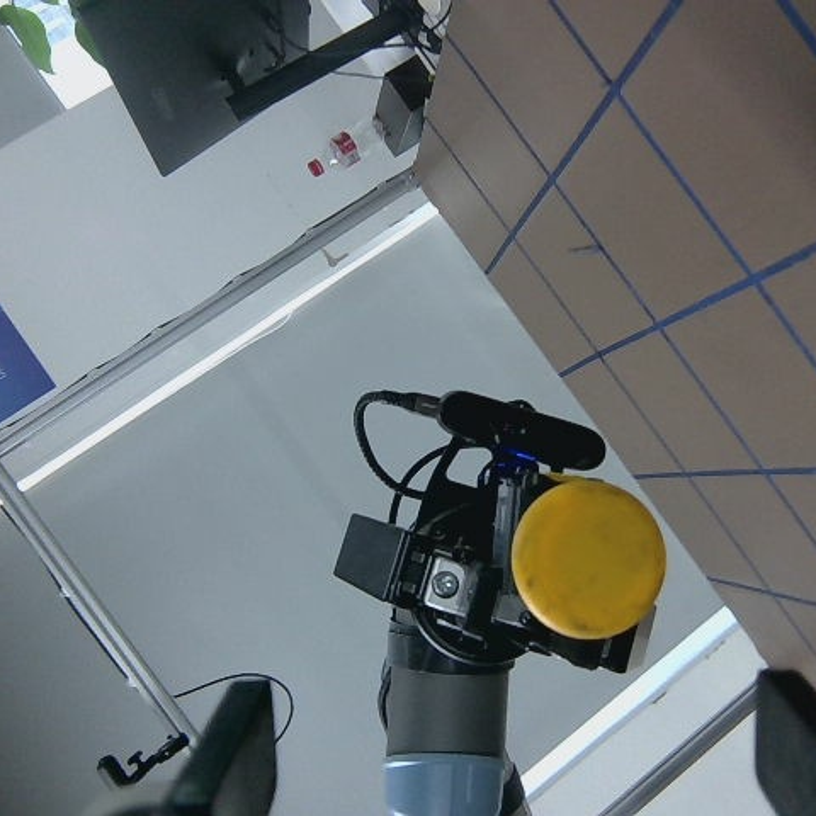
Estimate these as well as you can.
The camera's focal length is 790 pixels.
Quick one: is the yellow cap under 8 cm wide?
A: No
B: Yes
B
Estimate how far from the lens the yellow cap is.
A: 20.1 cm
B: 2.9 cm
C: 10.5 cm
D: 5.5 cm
A
